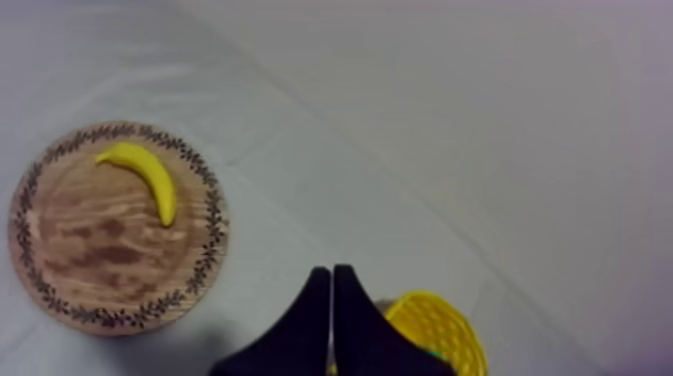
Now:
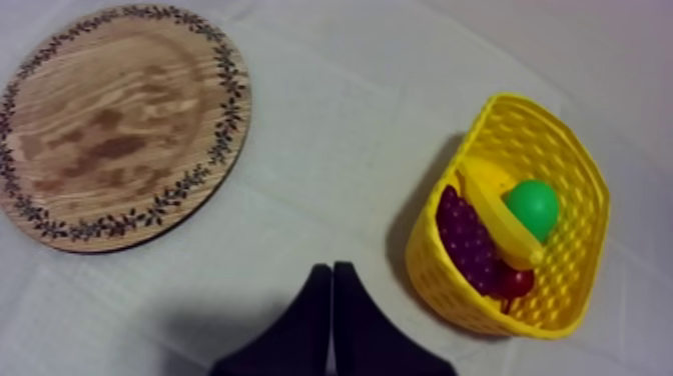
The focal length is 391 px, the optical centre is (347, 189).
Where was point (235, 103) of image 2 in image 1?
[214, 247]
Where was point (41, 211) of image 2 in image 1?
[49, 287]
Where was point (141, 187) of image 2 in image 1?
[132, 294]
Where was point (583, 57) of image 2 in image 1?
[515, 244]
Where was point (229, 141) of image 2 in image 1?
[204, 277]
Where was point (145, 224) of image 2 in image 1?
[131, 324]
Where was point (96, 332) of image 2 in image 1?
out of view
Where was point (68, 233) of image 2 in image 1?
[69, 312]
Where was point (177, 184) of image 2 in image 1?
[159, 300]
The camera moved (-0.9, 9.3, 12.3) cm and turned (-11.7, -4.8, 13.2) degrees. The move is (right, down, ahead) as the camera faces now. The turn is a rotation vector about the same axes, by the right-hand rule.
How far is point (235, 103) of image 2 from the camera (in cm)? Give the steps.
Same point in image 1: (214, 247)
Lens distortion: too large to triangulate
Depth by eye: about 36.9 cm
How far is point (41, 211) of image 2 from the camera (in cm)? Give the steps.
Same point in image 1: (49, 287)
Lens distortion: too large to triangulate
Depth by eye: about 28.0 cm
